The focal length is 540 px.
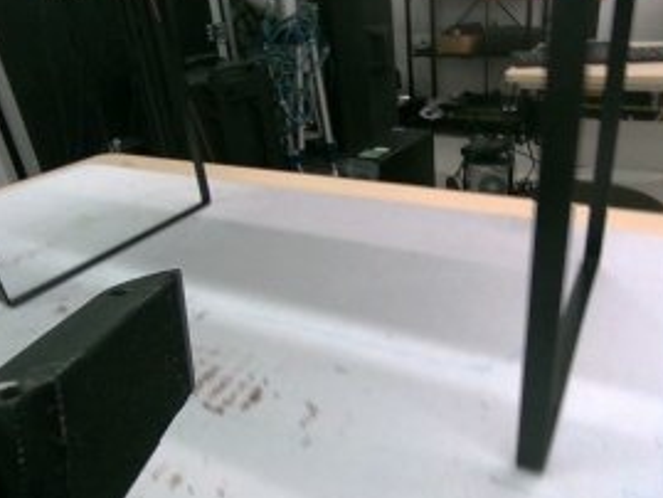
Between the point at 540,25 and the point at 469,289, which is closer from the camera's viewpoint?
the point at 469,289

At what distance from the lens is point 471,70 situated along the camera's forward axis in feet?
10.450

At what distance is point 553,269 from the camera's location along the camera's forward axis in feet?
0.566

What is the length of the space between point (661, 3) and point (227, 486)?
2.764 metres

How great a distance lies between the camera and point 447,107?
3.127 metres

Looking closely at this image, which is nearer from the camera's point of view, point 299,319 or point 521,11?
point 299,319

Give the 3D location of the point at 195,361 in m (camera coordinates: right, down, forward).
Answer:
(-0.076, 0.064, 0.314)

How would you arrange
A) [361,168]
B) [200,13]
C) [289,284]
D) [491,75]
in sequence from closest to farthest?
[289,284]
[361,168]
[200,13]
[491,75]

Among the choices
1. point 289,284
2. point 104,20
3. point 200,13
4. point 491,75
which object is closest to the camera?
point 289,284

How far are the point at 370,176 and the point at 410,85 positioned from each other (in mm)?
1780

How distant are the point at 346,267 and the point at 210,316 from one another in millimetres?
101

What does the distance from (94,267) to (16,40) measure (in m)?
1.722

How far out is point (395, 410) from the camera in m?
0.259

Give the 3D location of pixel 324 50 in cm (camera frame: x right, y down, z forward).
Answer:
(-2.7, -91.0, 248.6)

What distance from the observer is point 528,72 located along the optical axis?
4.056 feet

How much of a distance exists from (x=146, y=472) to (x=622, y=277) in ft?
0.992

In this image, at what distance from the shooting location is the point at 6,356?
341mm

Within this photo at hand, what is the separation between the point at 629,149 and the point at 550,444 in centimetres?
159.0

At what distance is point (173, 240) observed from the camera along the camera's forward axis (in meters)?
0.474

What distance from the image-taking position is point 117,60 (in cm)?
207.6

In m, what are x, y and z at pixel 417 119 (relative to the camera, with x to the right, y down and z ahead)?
(0.517, -0.767, 3.154)

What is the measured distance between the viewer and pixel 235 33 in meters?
2.597

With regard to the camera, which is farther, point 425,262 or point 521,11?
point 521,11
